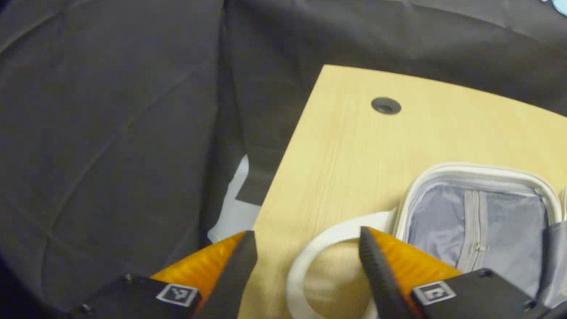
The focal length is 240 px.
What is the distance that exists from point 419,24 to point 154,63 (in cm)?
83.9

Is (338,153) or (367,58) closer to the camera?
(338,153)

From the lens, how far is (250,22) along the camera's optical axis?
714 millimetres

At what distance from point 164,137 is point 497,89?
1220 millimetres

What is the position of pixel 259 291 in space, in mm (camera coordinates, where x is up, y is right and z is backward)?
(-188, -34, -244)

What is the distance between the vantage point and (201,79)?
2.621ft

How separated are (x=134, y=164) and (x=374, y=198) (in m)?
0.656

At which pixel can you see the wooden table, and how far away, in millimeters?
[350, 163], 368 millimeters

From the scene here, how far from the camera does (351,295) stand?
8.81 inches

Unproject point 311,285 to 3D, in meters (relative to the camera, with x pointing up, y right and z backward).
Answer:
(-0.174, 0.029, -0.240)

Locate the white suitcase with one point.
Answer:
(448, 228)

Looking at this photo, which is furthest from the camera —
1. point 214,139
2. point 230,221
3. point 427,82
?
point 230,221

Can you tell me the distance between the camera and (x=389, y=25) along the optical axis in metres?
0.562

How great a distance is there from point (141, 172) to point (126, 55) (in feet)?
1.315

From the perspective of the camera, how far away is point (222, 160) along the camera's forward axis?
44.54 inches

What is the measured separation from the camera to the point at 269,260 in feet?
0.899

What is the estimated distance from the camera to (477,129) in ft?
1.253

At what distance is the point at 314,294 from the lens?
0.231 metres
